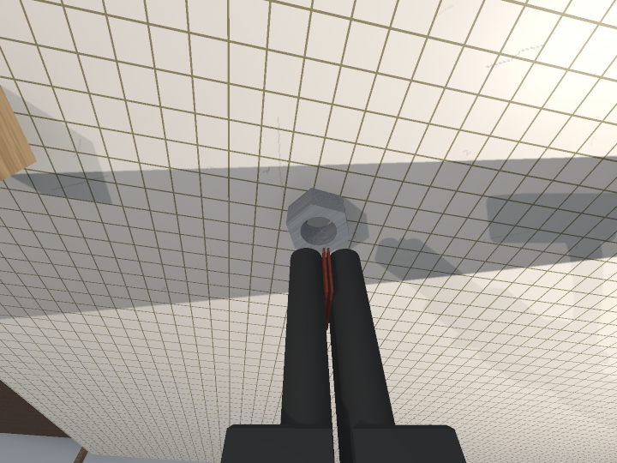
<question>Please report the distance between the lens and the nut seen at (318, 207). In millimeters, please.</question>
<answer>141 millimeters.</answer>
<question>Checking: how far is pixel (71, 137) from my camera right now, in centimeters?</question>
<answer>Its depth is about 13.8 centimeters.</answer>
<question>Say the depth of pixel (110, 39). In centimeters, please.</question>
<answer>It's roughly 11.2 centimeters from the lens.</answer>
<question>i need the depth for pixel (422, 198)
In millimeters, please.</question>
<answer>The depth is 156 millimeters.</answer>
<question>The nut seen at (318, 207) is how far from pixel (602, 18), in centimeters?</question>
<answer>Roughly 13.2 centimeters.</answer>
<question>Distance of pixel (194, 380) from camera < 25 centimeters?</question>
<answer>No</answer>
